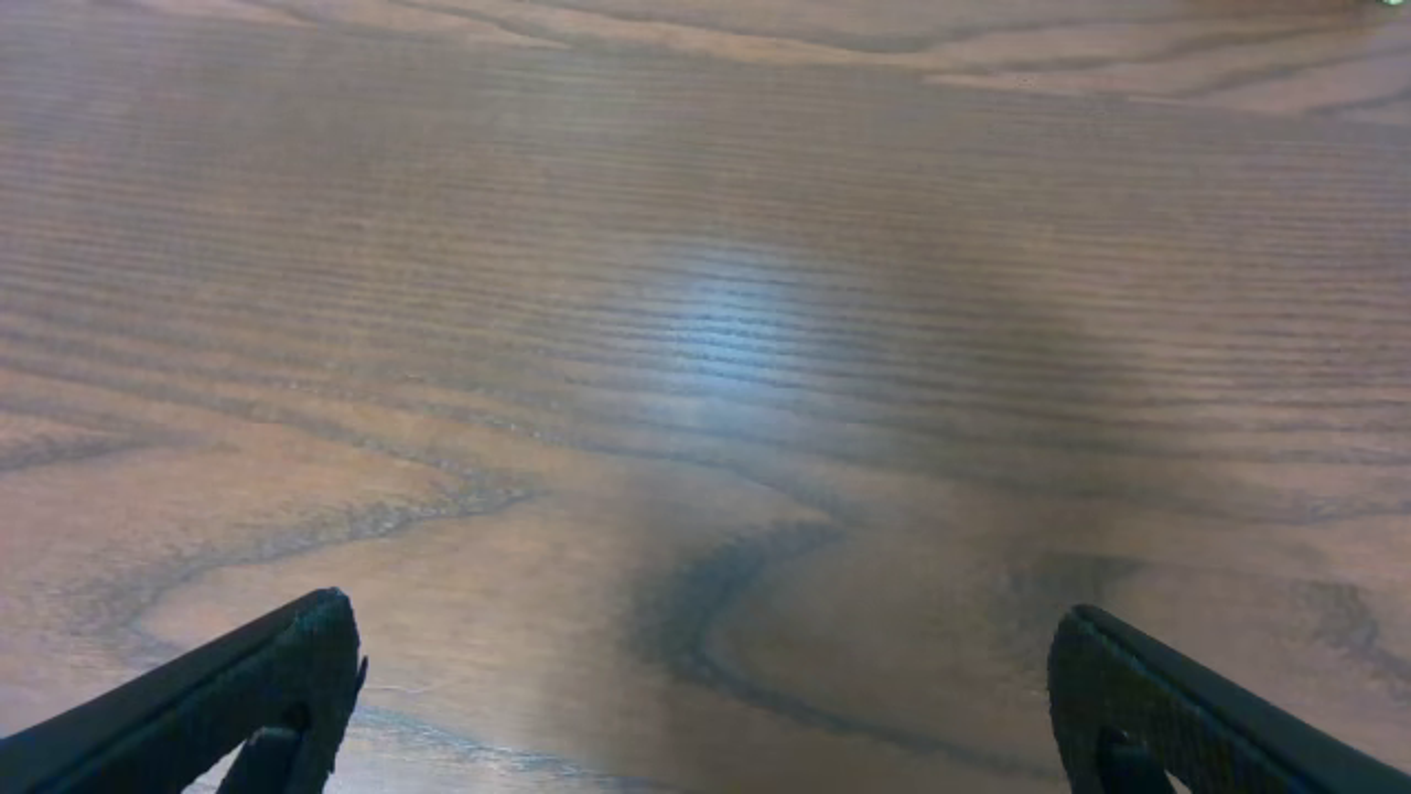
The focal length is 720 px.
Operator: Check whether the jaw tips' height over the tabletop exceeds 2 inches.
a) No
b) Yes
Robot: b
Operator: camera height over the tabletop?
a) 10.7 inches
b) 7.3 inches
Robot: b
